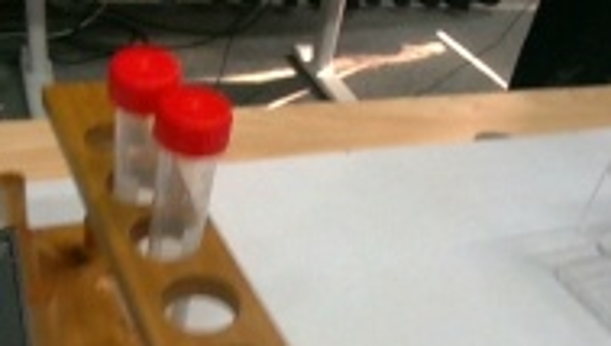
(1) Compare the depth of pixel (108,279) and pixel (602,202); which is closer to the camera?
Solution: pixel (108,279)
(2) Compare the depth of pixel (460,66) and pixel (599,344); which is closer to the camera?
Solution: pixel (599,344)
(3) Compare the depth of pixel (208,59) and pixel (509,56); which is closer to the camera?
Solution: pixel (208,59)
(4) If I drew a straight line from pixel (509,56) to pixel (602,202), how long would it be, in meters? Leave out the unit.
Solution: 2.031
